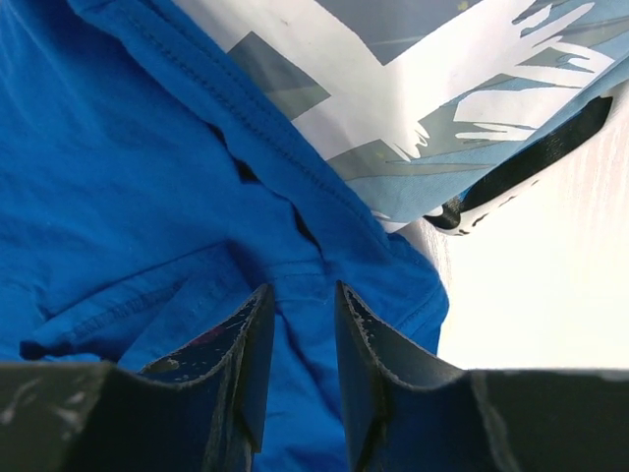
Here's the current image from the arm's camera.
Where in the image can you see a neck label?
No neck label visible
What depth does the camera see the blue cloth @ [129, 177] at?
Around 17 centimetres
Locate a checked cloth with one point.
Not found
